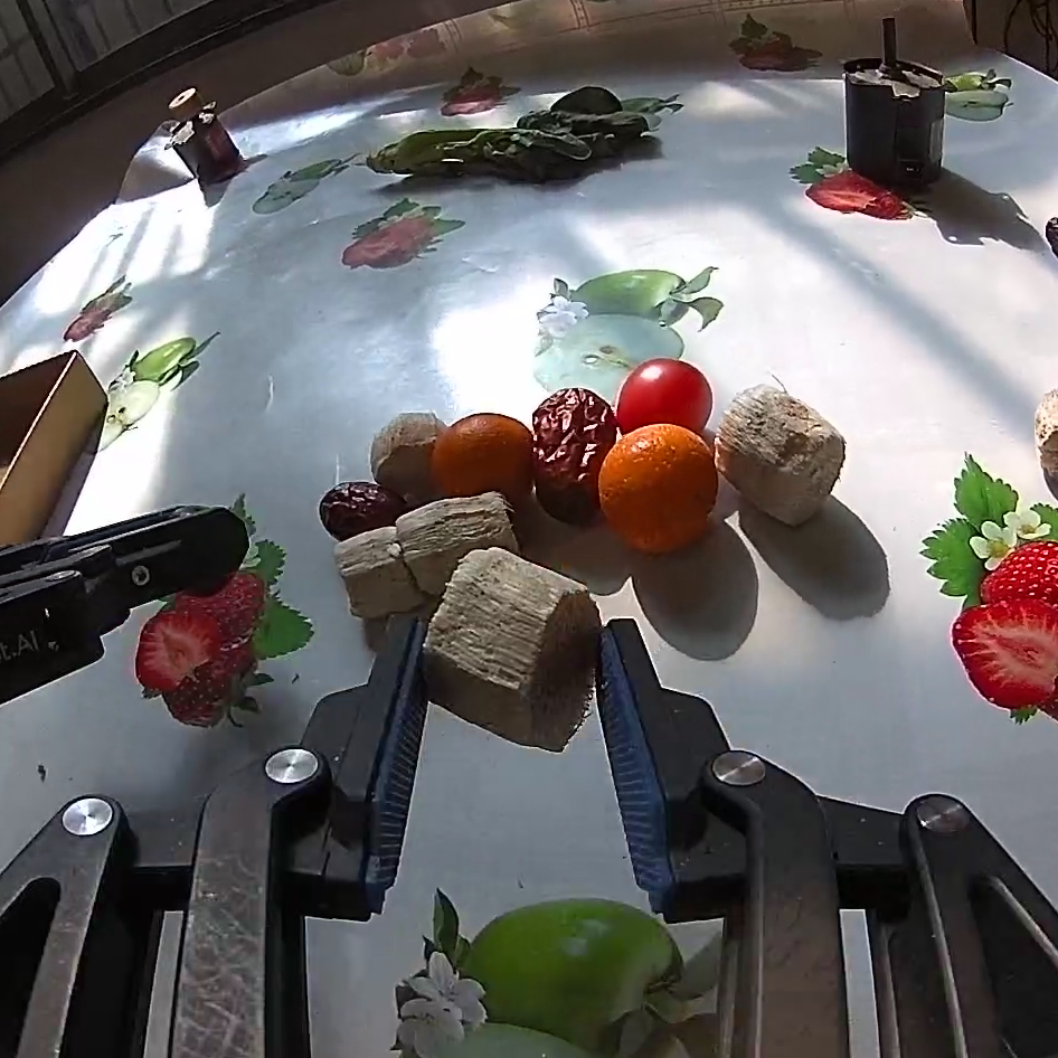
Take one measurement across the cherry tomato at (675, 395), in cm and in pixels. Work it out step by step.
Actual size ≈ 3.0 cm
Endpoints: (619, 395), (711, 395)
Size in pixels = 711 - 619 = 92 px
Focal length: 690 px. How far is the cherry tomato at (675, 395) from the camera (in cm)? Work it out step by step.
Depth = focal length * actual size / size in pixels = 690 * 3.0 / 92 = 22.5 cm
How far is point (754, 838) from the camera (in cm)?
6.4
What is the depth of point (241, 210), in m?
0.520
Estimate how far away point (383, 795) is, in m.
0.076
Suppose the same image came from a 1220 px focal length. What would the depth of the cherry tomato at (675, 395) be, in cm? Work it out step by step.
Depth = focal length * actual size / size in pixels = 1220 * 3.0 / 92 = 39.8 cm
